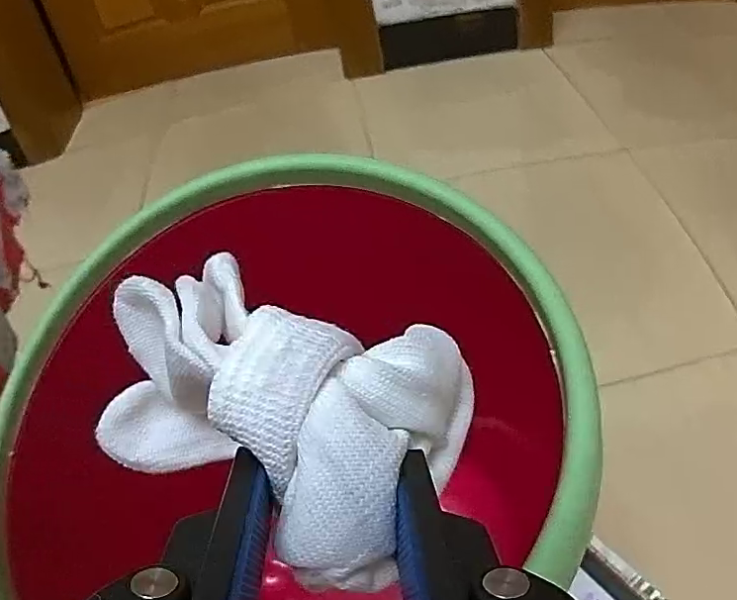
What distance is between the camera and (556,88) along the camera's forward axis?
4.216 feet

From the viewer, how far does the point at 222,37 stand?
5.041ft

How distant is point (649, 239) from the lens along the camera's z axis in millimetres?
942

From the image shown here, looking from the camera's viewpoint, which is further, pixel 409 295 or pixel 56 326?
pixel 409 295

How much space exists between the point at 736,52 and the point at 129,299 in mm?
1735

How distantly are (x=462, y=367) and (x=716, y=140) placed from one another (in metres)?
1.24

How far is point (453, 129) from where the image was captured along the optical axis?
1.23 m

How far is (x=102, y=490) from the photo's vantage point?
0.921 ft

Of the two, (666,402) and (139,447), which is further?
(666,402)

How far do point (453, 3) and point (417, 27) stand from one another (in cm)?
10.6

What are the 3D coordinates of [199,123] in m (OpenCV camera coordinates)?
(-0.412, -0.436, 1.422)

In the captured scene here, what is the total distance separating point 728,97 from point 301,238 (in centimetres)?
133.7

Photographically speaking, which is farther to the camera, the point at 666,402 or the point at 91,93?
the point at 91,93

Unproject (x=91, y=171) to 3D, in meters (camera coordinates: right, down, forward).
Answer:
(-0.678, -0.319, 1.376)

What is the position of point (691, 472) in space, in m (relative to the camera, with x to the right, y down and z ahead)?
(0.407, 0.212, 0.668)

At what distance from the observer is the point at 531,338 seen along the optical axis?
0.721 feet

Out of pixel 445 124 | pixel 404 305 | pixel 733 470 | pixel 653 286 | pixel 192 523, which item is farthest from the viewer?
pixel 445 124

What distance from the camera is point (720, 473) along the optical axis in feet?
2.15

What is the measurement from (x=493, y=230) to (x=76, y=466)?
0.22m

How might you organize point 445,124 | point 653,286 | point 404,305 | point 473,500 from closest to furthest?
point 404,305 → point 473,500 → point 653,286 → point 445,124

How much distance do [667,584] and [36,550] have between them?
0.64 m

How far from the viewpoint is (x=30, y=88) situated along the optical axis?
1.38 metres

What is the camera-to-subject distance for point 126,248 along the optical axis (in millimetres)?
270
